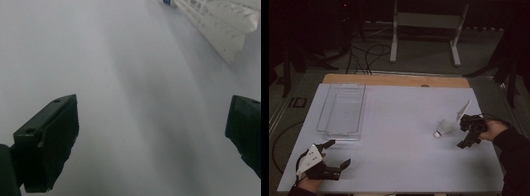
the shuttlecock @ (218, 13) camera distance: 11cm
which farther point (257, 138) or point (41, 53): point (41, 53)
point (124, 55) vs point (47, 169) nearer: point (47, 169)
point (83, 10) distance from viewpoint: 16cm
